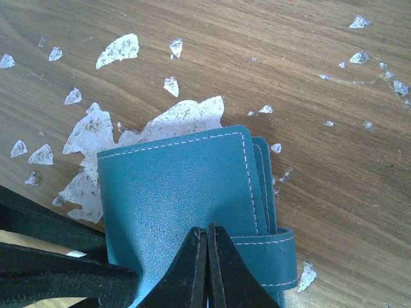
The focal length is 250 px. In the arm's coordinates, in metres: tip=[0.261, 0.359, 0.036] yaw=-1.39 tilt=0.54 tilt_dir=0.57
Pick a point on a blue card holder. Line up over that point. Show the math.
Blue card holder: at (180, 187)
Going straight down, the gripper lands at: (219, 225)
Error right in the picture ≈ -0.013 m
Error up in the picture ≈ 0.021 m
Picture right, in the arm's axes = (cos(yaw), sin(yaw)) = (cos(-1.39), sin(-1.39)) = (0.180, -0.984)
Picture up, in the arm's axes = (-sin(yaw), cos(yaw)) = (0.984, 0.180)
Move = error right × picture right + error up × picture up = -0.013 × (0.180, -0.984) + 0.021 × (0.984, 0.180) = (0.018, 0.017) m
Target = tip + move = (0.261, 0.359) + (0.018, 0.017) = (0.279, 0.376) m
Length of the move = √(0.018² + 0.017²) = 0.025 m
Lined up before the move (within 0.02 m)? 0.025 ≥ 0.02, so no
